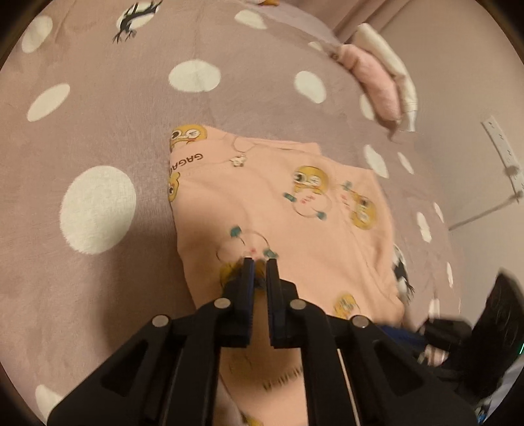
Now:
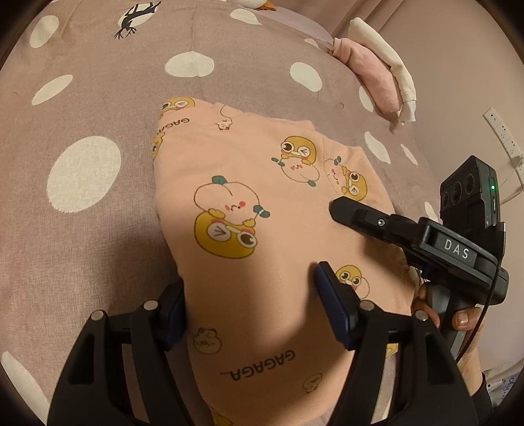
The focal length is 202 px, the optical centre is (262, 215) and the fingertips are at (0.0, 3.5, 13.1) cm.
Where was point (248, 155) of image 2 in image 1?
[262, 194]
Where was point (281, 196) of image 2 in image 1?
[293, 235]
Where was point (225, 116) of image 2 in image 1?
[238, 150]
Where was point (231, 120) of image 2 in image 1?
[244, 155]
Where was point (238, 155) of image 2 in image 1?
[254, 195]
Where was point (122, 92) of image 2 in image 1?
[126, 109]
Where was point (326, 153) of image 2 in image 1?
[336, 180]
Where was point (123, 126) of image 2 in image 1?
[132, 154]
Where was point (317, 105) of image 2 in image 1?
[321, 118]
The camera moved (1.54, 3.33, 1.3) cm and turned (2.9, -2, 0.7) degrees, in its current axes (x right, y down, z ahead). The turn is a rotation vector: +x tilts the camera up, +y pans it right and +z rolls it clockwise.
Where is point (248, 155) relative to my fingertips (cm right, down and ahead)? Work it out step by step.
In image 1: (262, 194)
Lens distortion: small
Without the rotation = (262, 194) rotated by (-2.9, 2, -0.7) degrees = (269, 204)
Disparity in y = 204 - 155 = 49 px
Pixels from centre = 204 - 215 = -11 px
Depth = (focal length * move down - pixels from centre * move ahead) / disparity = (202 * 3.33 - (-11) * 1.3) / 49 = (672.66 - (-14.3)) / 49 = 686.96 / 49 = 14.0 cm
Right of the camera = (x - centre x) * depth / focal length = (248 - 262) * 14.0 / 202 = -1.0 cm
Down from the camera = (y - centre y) * depth / focal length = (155 - 215) * 14.0 / 202 = -4.2 cm
Offset = (right, down, depth) - fingertips = (-1.0, -4.2, 14.0) - (0.0, 3.5, 13.1) = (-1.0, -7.7, 0.9) cm
If I closed now, would that point be between the fingertips? no
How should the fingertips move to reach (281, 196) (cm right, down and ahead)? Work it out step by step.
In image 1: (293, 235)
Lens distortion: small
Without the rotation = (293, 235) rotated by (-2.9, 2, -0.7) degrees = (301, 245)
Disparity in y = 245 - 196 = 49 px
Pixels from centre = 245 - 215 = 30 px
Depth = (focal length * move down - pixels from centre * move ahead) / disparity = (202 * 3.33 - 30 * 1.3) / 49 = (672.66 - 39) / 49 = 633.66 / 49 = 12.9 cm
Right of the camera = (x - centre x) * depth / focal length = (281 - 262) * 12.9 / 202 = 1.2 cm
Down from the camera = (y - centre y) * depth / focal length = (196 - 215) * 12.9 / 202 = -1.2 cm
Offset = (right, down, depth) - fingertips = (1.2, -1.2, 12.9) - (0.0, 3.5, 13.1) = (1.2, -4.7, -0.2) cm
If I closed now, would that point be between the fingertips? no
